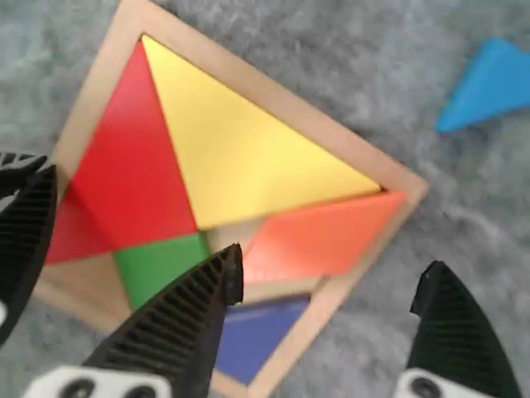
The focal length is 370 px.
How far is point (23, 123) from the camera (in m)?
0.146
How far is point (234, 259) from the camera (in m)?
0.122
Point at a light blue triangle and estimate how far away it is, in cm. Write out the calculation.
Position in the image: (489, 83)
Endpoints: (461, 78), (512, 109)
Size in pixels = √((512 − 461)² + (109 − 78)²) = 60 px
True size ≈ 2.1 cm
Distance = focal length × true size ÷ size in pixels = 370 × 2.1 ÷ 60 = 12.9 cm
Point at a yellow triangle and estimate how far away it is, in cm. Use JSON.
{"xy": [249, 149], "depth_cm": 14.2}
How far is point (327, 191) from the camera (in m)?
0.145
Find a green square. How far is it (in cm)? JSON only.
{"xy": [158, 261], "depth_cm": 15.7}
